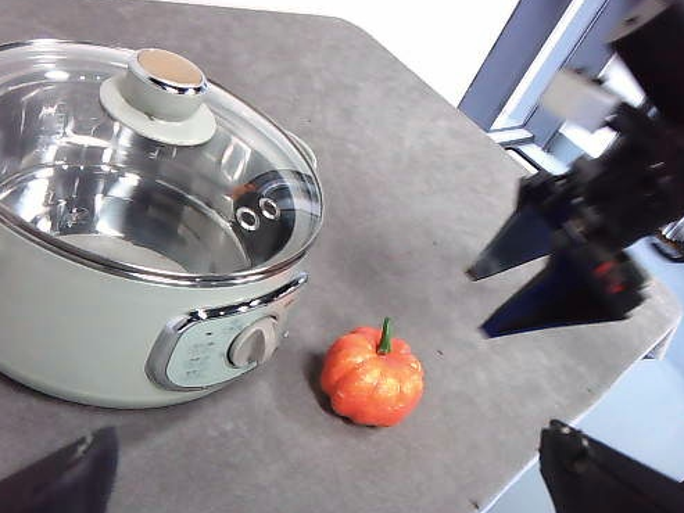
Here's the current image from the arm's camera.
**how far left-right is the lid relative to the hand
In mm, please.**
129 mm left

**how far left-right is the pumpkin relative to the hand
In mm, please.**
31 mm right

**how far left-right is the knob at 253,347 relative to the hand
In mm, please.**
50 mm left

